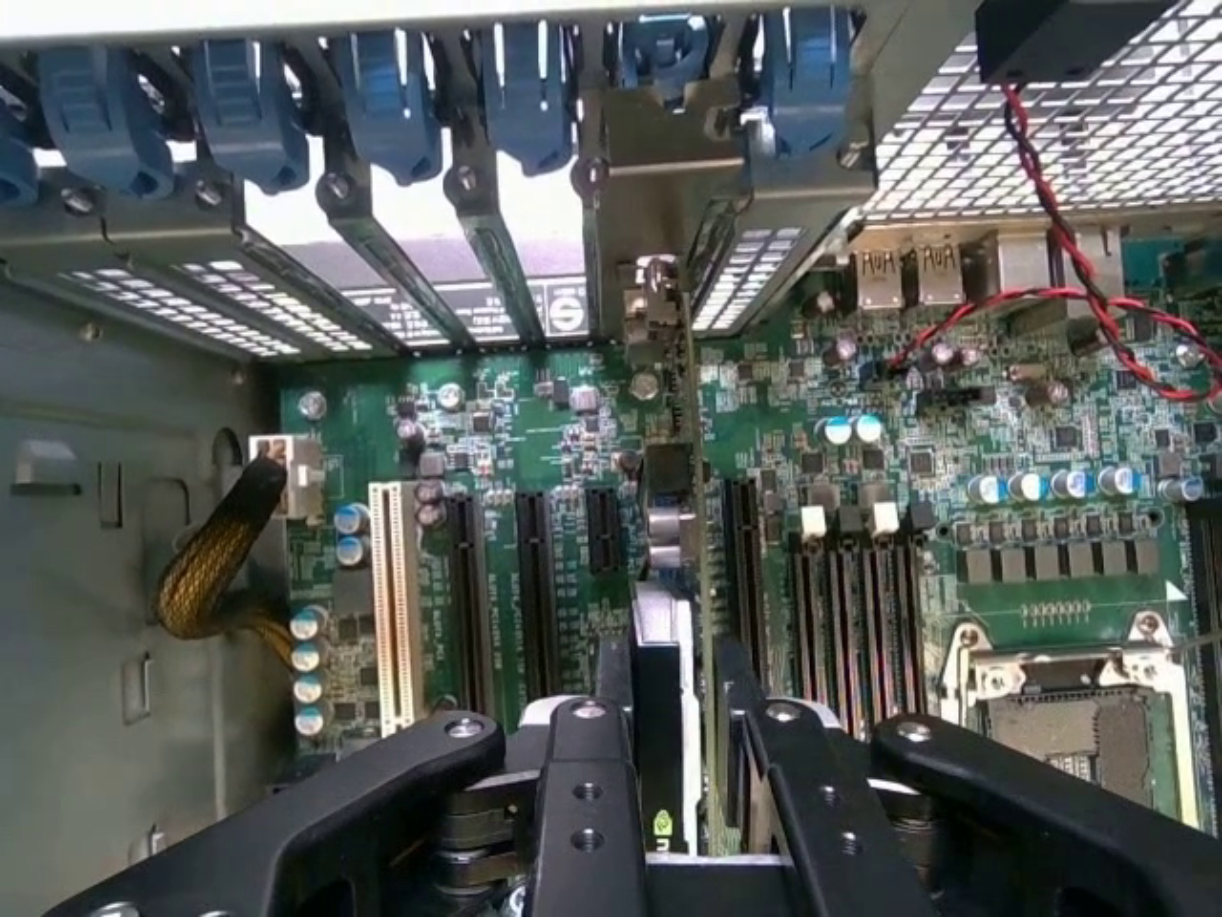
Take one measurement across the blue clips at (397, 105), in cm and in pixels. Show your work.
Physical span ≈ 1.2 cm
Edges: (349, 116), (431, 98)
Span in the image = √((431 - 349)² + (116 - 98)²) = 84 px
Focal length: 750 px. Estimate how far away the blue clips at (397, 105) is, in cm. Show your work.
Depth = focal length · physical span / span in the image = 750 · 1.2 / 84 = 10.7 cm
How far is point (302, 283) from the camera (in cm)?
15.0
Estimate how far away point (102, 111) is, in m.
0.10
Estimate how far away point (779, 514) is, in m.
0.23
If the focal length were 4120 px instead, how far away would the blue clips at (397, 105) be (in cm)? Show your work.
Depth = focal length · physical span / span in the image = 4120 · 1.2 / 84 = 58.9 cm
